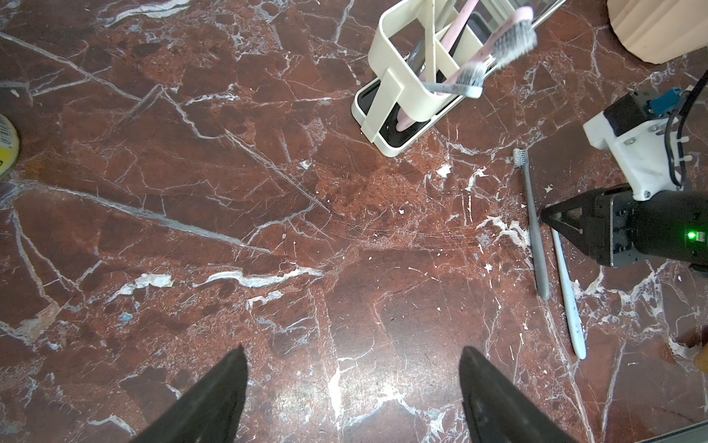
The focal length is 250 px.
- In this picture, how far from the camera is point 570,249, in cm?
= 33.5
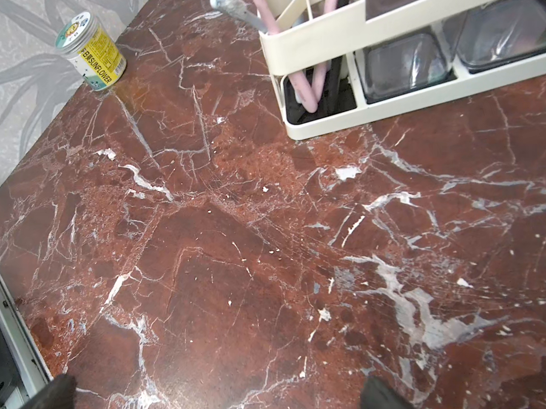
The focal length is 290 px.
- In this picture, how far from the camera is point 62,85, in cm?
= 54.7
